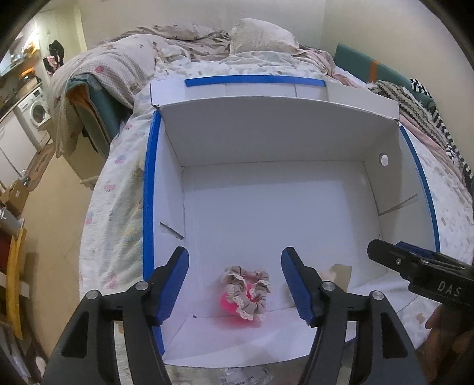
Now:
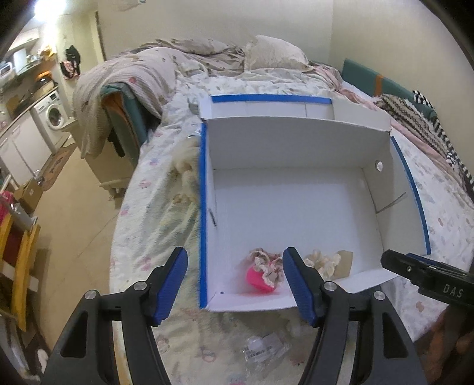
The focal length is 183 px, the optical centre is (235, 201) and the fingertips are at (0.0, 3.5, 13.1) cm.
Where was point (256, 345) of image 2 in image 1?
[234, 377]
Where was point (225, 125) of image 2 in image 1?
[187, 111]
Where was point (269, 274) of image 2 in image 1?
[245, 306]
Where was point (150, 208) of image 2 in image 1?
[113, 215]
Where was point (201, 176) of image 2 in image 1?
[147, 179]
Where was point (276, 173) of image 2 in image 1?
[259, 168]
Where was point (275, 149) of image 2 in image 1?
[256, 138]
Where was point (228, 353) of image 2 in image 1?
[204, 382]
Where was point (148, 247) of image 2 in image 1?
[112, 262]
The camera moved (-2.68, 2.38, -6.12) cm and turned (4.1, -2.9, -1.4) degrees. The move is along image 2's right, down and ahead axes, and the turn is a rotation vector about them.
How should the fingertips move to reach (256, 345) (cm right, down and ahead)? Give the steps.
Match in image 1: (234, 377)
Lens distortion: too large to triangulate
Estimated depth ≈ 19.3 cm
Right of the camera ≈ 2.9 cm
Down from the camera ≈ 19.9 cm
Offset = (right, down, depth) − fingertips = (2.9, 19.9, 19.3) − (0.0, 3.5, 13.1) = (2.9, 16.4, 6.2) cm
Would closing now pinch that exact spot? no
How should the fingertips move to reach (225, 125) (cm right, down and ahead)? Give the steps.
Match in image 1: (187, 111)
Lens distortion: too large to triangulate
Estimated depth ≈ 23.5 cm
Right of the camera ≈ -1.3 cm
Down from the camera ≈ -10.4 cm
Offset = (right, down, depth) − fingertips = (-1.3, -10.4, 23.5) − (0.0, 3.5, 13.1) = (-1.3, -13.9, 10.4) cm
Would closing now pinch that exact spot? no
